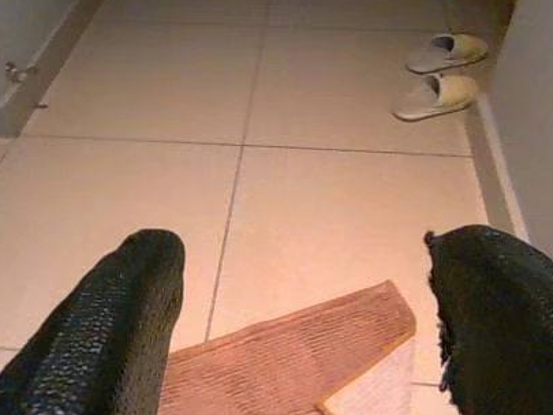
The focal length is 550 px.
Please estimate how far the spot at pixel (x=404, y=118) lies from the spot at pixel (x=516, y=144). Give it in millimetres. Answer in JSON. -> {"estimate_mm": 262}
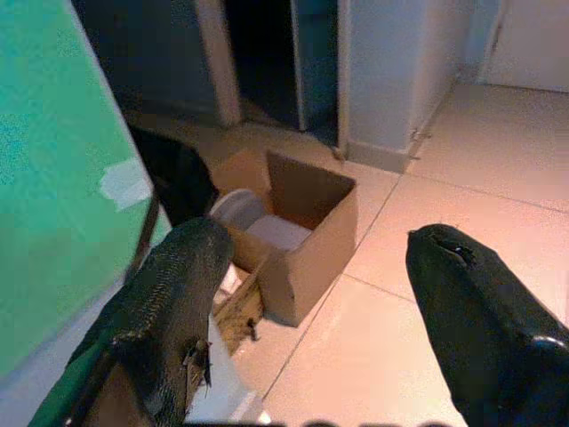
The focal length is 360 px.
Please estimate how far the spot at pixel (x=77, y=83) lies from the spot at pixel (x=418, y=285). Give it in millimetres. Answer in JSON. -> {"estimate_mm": 274}
